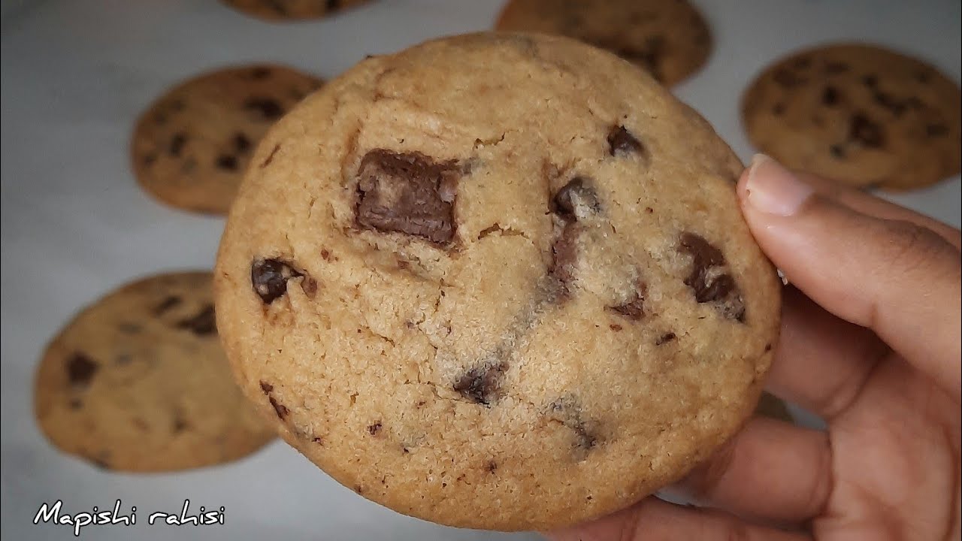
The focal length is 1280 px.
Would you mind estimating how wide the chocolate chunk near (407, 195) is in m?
0.014m.
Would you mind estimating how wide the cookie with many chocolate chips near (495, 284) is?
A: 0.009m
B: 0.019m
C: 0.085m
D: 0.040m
C
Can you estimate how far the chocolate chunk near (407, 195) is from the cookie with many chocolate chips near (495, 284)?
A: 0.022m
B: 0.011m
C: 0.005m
A
